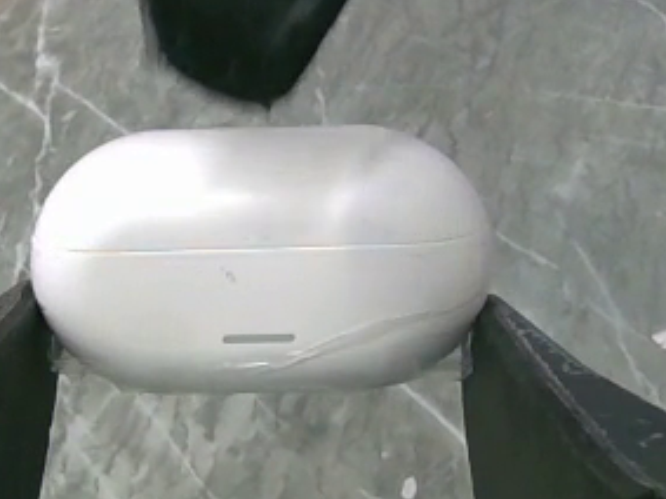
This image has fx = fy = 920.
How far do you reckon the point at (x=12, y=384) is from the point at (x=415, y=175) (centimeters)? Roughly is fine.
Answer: Straight-line distance, the point at (x=12, y=384) to the point at (x=415, y=175): 6 centimeters.
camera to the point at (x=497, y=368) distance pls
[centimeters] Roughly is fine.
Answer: In camera coordinates, the point at (x=497, y=368) has a depth of 12 centimeters.
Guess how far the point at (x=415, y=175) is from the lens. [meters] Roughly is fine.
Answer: The camera is separated from the point at (x=415, y=175) by 0.13 meters.
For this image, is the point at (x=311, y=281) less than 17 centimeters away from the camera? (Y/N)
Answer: Y
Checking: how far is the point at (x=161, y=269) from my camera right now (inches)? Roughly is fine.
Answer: The camera is separated from the point at (x=161, y=269) by 5 inches.
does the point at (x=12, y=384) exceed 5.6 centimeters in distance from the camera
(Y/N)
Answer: Y
